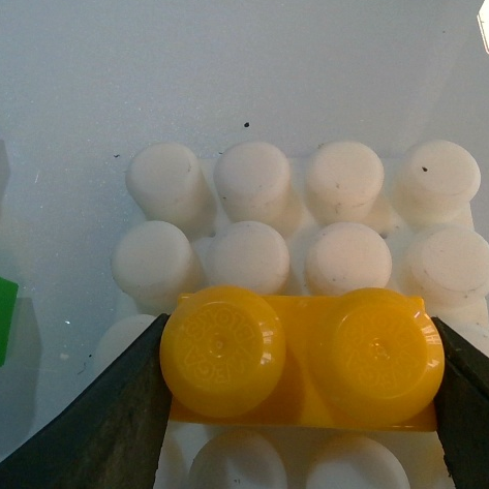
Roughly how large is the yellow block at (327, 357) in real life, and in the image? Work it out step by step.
Physical span ≈ 5.5 cm
Endpoints: (160, 355), (443, 360)
Span in the image = √((443 − 160)² + (360 − 355)²) = 283 px
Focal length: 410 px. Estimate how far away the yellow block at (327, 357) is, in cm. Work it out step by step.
Distance = focal length × physical span / span in the image = 410 × 5.5 / 283 = 8.0 cm
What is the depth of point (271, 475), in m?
0.102
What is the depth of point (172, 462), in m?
0.114
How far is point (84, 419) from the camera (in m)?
0.067
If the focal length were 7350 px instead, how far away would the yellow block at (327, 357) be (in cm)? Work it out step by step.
Distance = focal length × physical span / span in the image = 7350 × 5.5 / 283 = 142.8 cm
